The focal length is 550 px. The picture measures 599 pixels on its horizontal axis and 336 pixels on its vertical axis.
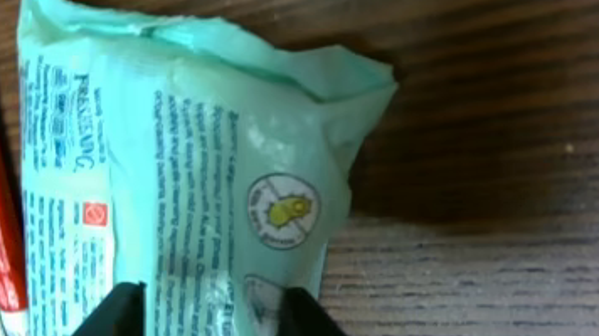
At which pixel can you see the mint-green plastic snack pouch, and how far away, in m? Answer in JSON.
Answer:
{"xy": [185, 116], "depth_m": 0.088}

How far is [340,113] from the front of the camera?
95 millimetres

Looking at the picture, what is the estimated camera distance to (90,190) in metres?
0.11

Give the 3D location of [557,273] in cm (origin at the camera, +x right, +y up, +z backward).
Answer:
(4.7, -1.9, -11.1)

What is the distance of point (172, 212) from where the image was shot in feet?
0.30

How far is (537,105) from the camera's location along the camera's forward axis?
4.01 inches

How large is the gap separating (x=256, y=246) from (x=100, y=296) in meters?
0.05

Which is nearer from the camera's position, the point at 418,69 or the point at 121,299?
the point at 121,299

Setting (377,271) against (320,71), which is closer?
(320,71)

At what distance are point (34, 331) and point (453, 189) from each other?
0.367 feet

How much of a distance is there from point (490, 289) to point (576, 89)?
41mm

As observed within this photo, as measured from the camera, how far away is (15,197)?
143mm

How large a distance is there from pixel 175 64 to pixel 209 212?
2.6cm

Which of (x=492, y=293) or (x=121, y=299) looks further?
(x=492, y=293)

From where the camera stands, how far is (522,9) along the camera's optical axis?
0.10m

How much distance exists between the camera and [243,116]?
0.09 m

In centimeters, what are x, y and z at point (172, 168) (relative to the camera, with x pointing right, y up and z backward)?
(-2.2, 0.0, -9.1)

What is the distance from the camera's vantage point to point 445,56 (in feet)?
0.34
